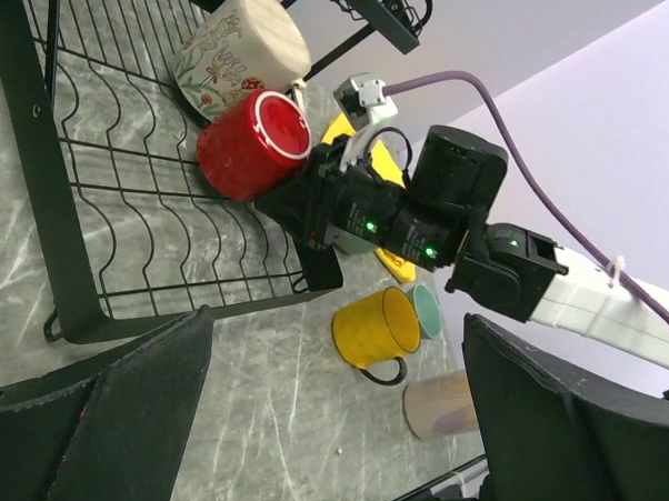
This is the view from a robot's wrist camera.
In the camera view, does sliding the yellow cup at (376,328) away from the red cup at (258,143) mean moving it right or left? right
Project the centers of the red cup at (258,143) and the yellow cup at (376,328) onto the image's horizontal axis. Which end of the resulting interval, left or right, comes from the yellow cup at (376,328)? right
